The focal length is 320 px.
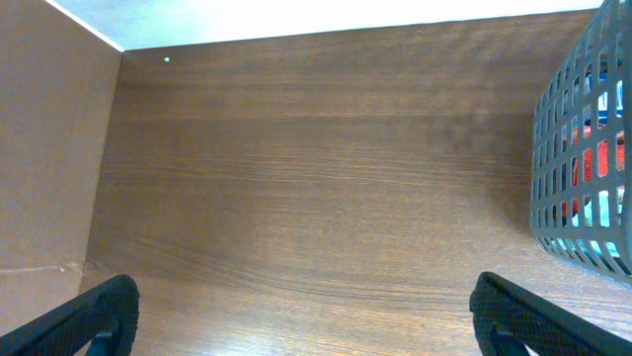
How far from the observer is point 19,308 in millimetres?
481

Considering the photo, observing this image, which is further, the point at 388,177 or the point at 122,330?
the point at 388,177

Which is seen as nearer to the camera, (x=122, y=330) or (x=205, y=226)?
(x=122, y=330)

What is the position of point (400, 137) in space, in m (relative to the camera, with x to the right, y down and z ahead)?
(0.123, -0.061, 0.475)

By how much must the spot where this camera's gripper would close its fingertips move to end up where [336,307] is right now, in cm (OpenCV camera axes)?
(2.8, 14.8, 35.8)

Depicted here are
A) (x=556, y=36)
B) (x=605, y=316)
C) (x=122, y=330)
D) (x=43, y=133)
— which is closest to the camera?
(x=122, y=330)

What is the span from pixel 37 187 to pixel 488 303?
64.1 cm

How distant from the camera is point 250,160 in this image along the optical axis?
0.53m

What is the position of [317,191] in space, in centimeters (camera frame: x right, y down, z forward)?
(0.1, 1.9, 49.1)

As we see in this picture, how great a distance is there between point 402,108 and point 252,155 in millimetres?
249

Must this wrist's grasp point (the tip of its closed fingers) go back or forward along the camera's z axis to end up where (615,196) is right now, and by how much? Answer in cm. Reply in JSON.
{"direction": "forward", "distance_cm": 10.7}

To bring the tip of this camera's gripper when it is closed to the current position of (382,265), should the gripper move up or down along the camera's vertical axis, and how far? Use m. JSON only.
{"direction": "down", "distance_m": 0.087}

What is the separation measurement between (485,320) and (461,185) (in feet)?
1.28

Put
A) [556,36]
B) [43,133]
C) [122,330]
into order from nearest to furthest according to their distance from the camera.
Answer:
[122,330] < [556,36] < [43,133]

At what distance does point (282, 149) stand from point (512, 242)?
35.0cm

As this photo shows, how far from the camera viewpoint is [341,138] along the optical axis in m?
0.50

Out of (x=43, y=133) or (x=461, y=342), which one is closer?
(x=461, y=342)

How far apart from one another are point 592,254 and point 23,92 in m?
0.72

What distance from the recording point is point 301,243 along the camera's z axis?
482mm

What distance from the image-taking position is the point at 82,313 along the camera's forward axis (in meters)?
0.07

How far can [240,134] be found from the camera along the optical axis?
21.29 inches

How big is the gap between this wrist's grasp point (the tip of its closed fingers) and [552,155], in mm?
350

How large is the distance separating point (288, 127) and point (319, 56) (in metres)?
0.13

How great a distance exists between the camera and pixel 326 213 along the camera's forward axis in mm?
481

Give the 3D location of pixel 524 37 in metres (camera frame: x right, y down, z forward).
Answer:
(0.299, -0.204, 0.457)

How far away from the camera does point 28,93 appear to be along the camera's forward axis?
19.12 inches

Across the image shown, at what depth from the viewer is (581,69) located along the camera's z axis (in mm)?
270
